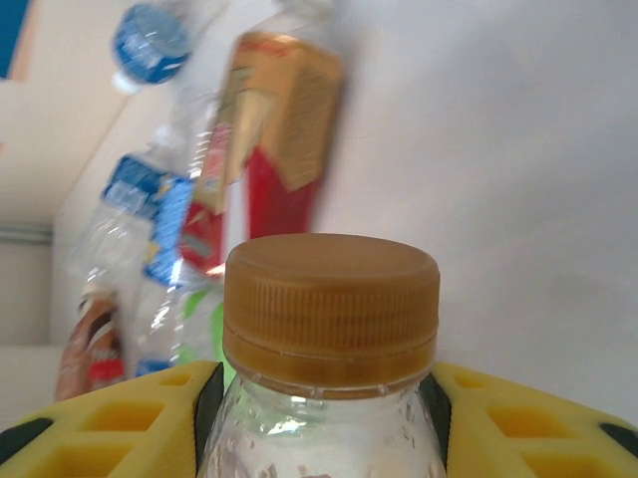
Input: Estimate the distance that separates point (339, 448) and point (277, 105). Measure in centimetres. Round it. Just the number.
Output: 18
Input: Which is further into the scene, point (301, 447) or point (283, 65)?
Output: point (283, 65)
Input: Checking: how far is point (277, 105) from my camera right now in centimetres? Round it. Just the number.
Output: 20
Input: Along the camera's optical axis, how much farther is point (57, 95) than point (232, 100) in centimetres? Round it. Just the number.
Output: 29
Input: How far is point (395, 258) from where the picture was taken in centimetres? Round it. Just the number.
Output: 8
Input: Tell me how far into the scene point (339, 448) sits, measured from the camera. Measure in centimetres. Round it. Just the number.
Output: 7
